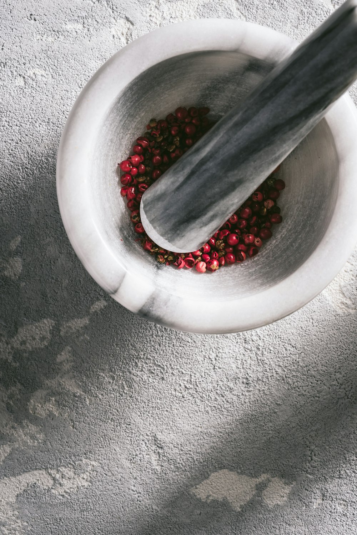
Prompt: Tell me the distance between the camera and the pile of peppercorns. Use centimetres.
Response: 21.8 cm

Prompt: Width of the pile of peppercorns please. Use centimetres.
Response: 6.2 cm

